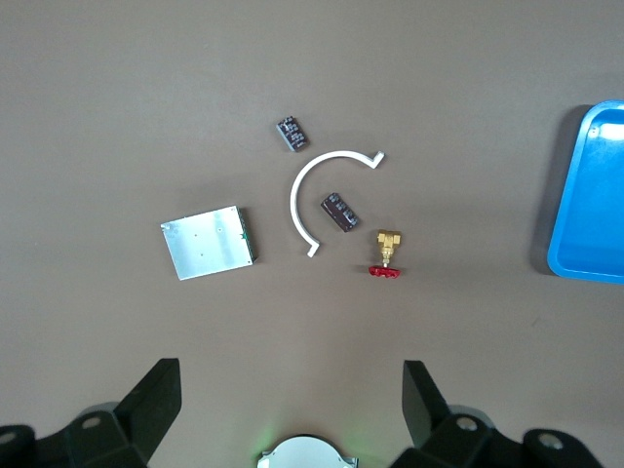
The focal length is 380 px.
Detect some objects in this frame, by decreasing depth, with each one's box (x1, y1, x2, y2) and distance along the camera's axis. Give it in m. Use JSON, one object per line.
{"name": "silver metal box", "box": [161, 206, 254, 280], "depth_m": 0.608}
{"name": "blue plastic tray", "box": [548, 100, 624, 284], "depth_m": 0.598}
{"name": "brass valve", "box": [377, 230, 401, 267], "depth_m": 0.598}
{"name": "black capacitor", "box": [321, 192, 359, 232], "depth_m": 0.592}
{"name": "white curved handle", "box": [290, 150, 385, 257], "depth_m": 0.576}
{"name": "black capacitor", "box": [276, 116, 309, 151], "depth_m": 0.574}

